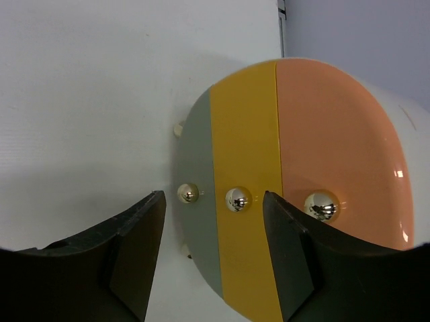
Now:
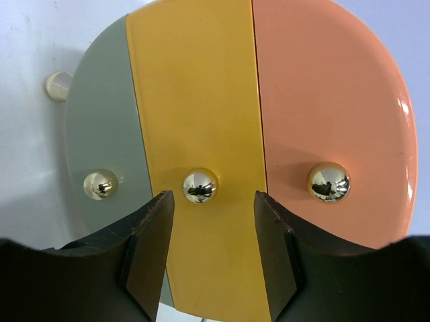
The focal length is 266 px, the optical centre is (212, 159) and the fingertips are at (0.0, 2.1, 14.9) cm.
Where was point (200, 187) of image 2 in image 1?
[238, 200]
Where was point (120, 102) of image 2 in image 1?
[204, 140]
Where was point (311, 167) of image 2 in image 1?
[310, 192]
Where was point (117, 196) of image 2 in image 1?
[197, 202]
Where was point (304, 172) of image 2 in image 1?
[305, 195]
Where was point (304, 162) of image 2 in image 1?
[308, 189]
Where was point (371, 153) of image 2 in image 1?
[359, 185]
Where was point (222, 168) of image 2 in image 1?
[255, 189]
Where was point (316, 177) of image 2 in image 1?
[308, 200]
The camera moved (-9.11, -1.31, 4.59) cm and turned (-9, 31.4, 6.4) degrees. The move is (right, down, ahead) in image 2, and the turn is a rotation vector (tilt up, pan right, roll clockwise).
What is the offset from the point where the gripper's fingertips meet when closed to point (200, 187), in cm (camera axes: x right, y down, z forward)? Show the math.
Same point in image 1: (238, 200)
Lens distortion: small
Without the rotation = (238, 200) rotated by (9, -31.4, -6.4) degrees = (87, 164)
Shift in x = 87 − 200 = -113 px
Pixels from centre = 87 − 212 = -125 px
Depth = (focal length × move right − pixels from centre × move ahead) ÷ shift = (266 × (-9.11) − (-125) × 4.59) ÷ (-113) = (-2423.26 − (-573.75)) ÷ (-113) = -1849.51 ÷ (-113) = 16.4 cm
Right of the camera = (x − centre x) × depth ÷ focal length = (200 − 212) × 16.4 ÷ 266 = -0.7 cm
Down from the camera = (y − centre y) × depth ÷ focal length = (187 − 159) × 16.4 ÷ 266 = 1.7 cm
Offset = (right, down, depth) − fingertips = (-0.7, 1.7, 16.4) − (0.0, 2.1, 14.9) = (-0.7, -0.4, 1.5) cm
If I closed now, would that point be between the fingertips? maybe
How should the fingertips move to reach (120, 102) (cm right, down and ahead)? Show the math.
Same point in image 1: (204, 140)
Lens distortion: small
Without the rotation = (204, 140) rotated by (9, -31.4, -6.4) degrees = (30, 99)
Shift in x = 30 − 120 = -90 px
Pixels from centre = 30 − 212 = -182 px
Depth = (focal length × move right − pixels from centre × move ahead) ÷ shift = (266 × (-9.11) − (-182) × 4.59) ÷ (-90) = (-2423.26 − (-835.38)) ÷ (-90) = -1587.88 ÷ (-90) = 17.6 cm
Right of the camera = (x − centre x) × depth ÷ focal length = (120 − 212) × 17.6 ÷ 266 = -6.1 cm
Down from the camera = (y − centre y) × depth ÷ focal length = (102 − 159) × 17.6 ÷ 266 = -3.8 cm
Offset = (right, down, depth) − fingertips = (-6.1, -3.8, 17.6) − (0.0, 2.1, 14.9) = (-6.1, -5.9, 2.7) cm
If I closed now, would that point be between the fingertips? no
